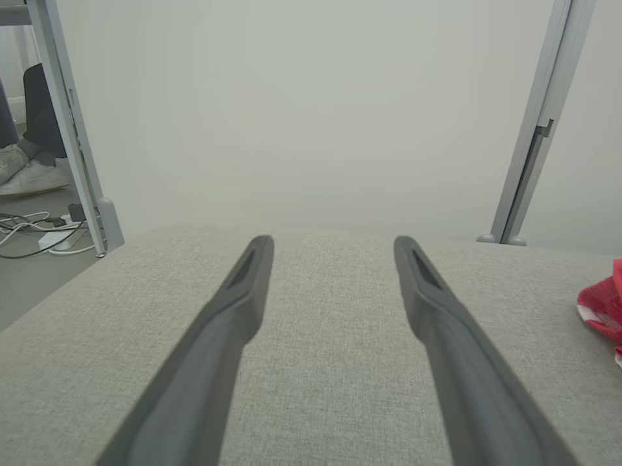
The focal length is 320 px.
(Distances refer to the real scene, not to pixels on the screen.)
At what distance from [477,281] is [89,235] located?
131.4 cm

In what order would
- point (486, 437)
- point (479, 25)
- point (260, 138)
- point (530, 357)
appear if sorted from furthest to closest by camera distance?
point (260, 138) → point (479, 25) → point (530, 357) → point (486, 437)

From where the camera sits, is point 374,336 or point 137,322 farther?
point 137,322

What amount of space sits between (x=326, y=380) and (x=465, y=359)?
18.7 cm

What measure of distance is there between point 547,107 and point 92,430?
2.560 feet

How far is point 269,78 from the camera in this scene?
64.2 centimetres

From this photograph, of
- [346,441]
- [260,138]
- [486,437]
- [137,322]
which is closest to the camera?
[486,437]

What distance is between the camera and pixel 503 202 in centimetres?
65.5

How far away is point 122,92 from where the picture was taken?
0.725 meters

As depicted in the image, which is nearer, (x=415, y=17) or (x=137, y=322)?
(x=137, y=322)

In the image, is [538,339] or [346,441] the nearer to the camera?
[346,441]

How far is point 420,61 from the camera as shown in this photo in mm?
566

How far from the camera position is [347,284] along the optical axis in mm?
329

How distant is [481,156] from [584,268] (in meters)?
0.336

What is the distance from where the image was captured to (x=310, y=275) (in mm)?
345

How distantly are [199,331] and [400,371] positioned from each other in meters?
0.200

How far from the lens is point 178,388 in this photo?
0.062m

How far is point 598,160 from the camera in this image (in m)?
0.571

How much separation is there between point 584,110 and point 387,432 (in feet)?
2.258

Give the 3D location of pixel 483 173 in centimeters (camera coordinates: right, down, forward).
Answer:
(36.6, -12.5, 63.3)

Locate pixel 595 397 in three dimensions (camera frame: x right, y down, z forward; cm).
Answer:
(20.1, 11.8, 20.1)

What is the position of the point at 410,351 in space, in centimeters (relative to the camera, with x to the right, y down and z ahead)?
(7.9, 9.4, 24.7)

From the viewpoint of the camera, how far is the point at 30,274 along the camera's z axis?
1.022m
